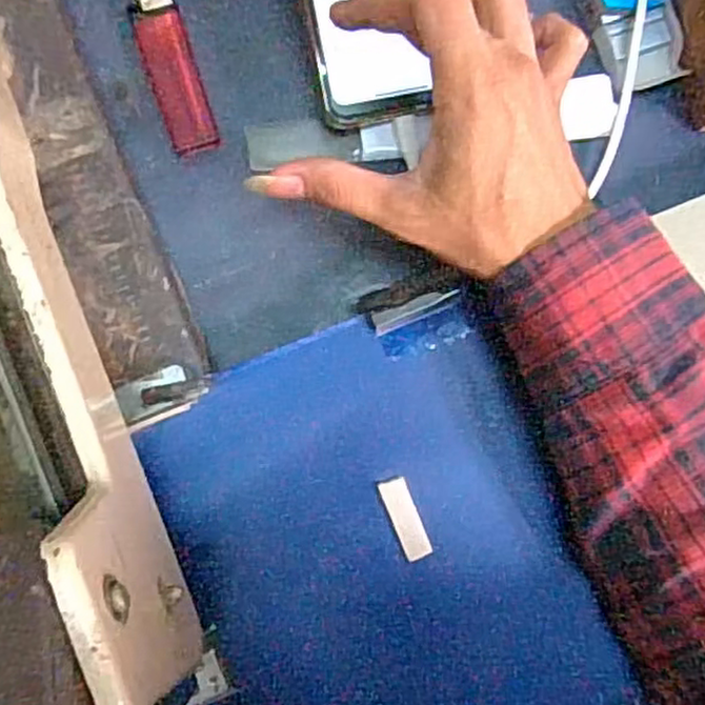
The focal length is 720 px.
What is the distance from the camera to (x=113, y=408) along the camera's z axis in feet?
0.92

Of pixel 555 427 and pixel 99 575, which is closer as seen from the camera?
pixel 99 575

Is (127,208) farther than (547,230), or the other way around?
(127,208)

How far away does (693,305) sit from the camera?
0.29 metres

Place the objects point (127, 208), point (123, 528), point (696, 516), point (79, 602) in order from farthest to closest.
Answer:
1. point (127, 208)
2. point (696, 516)
3. point (123, 528)
4. point (79, 602)

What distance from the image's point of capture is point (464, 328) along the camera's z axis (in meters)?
0.33

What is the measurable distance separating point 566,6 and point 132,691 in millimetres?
365

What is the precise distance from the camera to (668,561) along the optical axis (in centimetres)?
28.0

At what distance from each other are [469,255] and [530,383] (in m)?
0.06

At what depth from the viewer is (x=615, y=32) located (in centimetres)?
36.2

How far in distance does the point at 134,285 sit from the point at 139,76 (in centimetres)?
10.9

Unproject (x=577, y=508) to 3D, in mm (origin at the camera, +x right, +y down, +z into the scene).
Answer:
(96, 67, 302)

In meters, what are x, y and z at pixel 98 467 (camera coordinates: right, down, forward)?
(-0.086, 0.039, 0.245)

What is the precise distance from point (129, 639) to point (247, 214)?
214 mm

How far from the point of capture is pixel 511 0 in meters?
0.29

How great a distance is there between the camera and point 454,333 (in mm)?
327

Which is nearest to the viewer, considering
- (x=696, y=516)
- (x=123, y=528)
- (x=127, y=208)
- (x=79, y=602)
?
(x=79, y=602)

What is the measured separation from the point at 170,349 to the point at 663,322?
20.8 centimetres

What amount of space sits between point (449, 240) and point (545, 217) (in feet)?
0.12

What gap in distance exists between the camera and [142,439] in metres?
0.31

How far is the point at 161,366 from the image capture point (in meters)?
0.32

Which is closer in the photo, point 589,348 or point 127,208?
point 589,348

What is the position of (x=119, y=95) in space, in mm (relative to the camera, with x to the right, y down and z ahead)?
(-113, -125, 358)
